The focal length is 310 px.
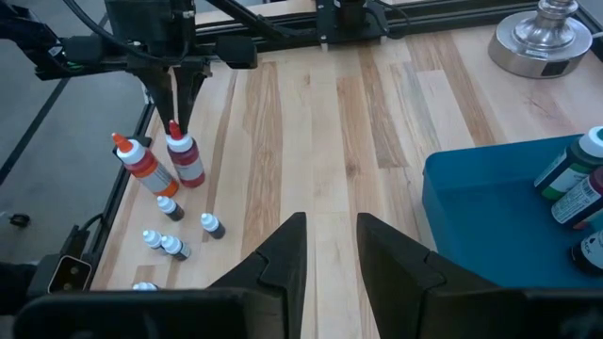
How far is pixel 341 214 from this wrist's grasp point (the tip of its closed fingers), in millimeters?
273

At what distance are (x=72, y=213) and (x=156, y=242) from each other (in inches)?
57.85

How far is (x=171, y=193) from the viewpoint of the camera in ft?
1.38

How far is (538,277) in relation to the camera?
0.31 metres

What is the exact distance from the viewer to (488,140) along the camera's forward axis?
0.41 metres

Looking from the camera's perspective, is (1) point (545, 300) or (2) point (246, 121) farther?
(2) point (246, 121)

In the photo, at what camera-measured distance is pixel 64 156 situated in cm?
169.2

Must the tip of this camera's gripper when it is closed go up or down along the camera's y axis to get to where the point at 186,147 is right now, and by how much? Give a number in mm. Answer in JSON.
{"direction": "up", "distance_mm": 47}

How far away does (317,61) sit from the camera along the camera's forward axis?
549 mm

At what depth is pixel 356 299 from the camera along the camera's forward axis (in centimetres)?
32.1

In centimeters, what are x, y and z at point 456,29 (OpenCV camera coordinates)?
(27.9, -25.7, 54.8)

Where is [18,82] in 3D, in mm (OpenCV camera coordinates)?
(-2043, -643, 2179)

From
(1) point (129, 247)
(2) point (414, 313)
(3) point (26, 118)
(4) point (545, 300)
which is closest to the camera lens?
(4) point (545, 300)

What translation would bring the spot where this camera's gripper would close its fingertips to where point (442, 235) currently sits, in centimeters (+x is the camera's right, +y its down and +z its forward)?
(13.0, 4.6, 19.6)

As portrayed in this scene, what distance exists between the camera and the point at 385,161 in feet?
1.35

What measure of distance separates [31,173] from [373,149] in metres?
2.00

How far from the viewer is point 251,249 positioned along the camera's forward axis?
36.8 centimetres

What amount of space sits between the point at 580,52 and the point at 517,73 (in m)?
0.08

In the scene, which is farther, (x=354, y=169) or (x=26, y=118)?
(x=26, y=118)

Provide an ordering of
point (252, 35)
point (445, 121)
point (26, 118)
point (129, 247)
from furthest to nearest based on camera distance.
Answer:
1. point (26, 118)
2. point (252, 35)
3. point (445, 121)
4. point (129, 247)

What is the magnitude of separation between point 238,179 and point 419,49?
1.263ft

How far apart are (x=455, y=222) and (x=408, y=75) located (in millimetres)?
261

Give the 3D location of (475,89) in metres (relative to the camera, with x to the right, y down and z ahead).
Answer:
(0.264, -0.125, 0.462)

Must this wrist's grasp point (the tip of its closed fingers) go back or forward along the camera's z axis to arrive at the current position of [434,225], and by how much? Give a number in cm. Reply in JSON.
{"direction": "forward", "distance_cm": 22.0}

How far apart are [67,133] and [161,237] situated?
1.95m

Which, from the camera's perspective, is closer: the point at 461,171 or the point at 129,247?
the point at 461,171

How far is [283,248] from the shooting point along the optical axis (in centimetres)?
7.6
